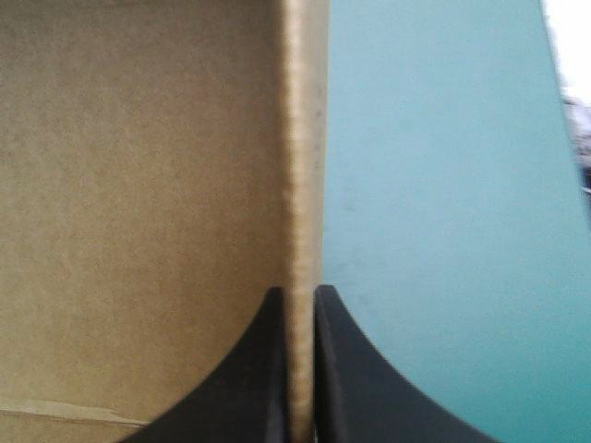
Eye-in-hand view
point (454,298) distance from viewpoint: 12 inches
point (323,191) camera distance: 12 inches
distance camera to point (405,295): 12 inches
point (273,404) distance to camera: 3 inches
